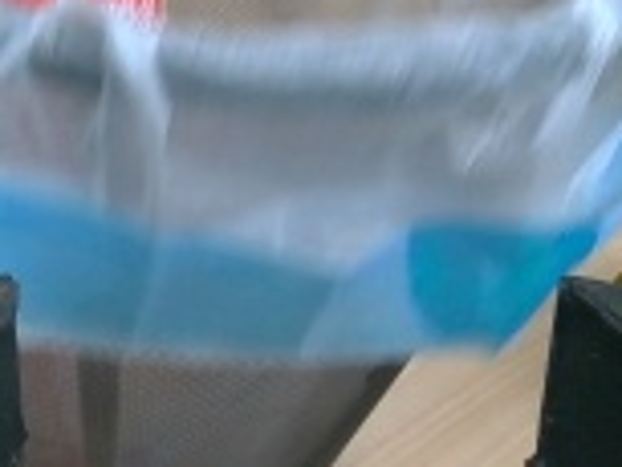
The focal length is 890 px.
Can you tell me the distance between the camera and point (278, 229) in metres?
0.13

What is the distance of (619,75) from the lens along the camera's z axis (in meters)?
0.14

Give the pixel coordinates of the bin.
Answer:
[164,420]

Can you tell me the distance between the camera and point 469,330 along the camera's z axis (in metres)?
0.15

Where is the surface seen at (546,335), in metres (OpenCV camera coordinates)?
(0.115, 0.051, 0.451)

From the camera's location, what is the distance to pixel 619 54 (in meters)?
0.14

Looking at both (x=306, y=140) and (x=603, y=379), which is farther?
(x=306, y=140)

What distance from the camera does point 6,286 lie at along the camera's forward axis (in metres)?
0.09

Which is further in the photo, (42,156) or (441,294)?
(441,294)

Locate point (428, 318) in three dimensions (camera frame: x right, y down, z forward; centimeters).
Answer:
(1.8, 1.4, 14.4)

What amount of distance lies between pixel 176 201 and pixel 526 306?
6.2 centimetres

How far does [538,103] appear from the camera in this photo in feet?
0.44

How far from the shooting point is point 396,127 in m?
0.13

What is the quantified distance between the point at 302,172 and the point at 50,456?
0.19 m

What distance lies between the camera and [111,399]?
23.2 centimetres

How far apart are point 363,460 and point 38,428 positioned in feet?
0.56

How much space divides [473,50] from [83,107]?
0.06 m
